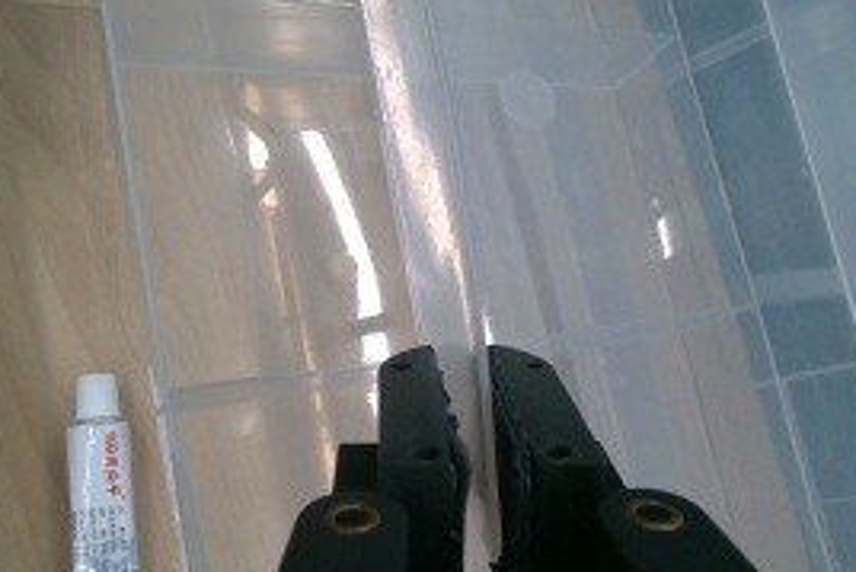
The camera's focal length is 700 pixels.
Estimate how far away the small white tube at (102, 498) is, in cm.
22.2
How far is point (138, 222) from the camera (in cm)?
27.4
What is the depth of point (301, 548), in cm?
6.6
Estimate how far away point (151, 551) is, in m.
0.256
